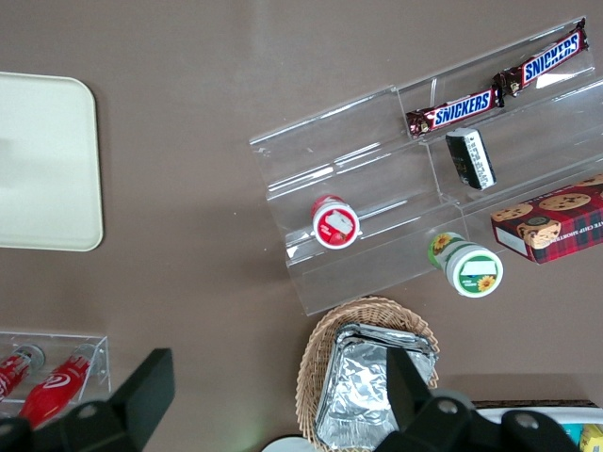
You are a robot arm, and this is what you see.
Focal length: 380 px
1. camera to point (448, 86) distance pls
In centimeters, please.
~55.3 centimeters.
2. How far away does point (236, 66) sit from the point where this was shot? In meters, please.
~0.540 meters.
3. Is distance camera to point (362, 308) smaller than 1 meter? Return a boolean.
True
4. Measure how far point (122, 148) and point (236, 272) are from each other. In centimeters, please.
~25.8 centimeters.
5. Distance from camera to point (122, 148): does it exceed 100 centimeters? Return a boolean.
False
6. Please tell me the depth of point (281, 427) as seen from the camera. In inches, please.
~27.1 inches.
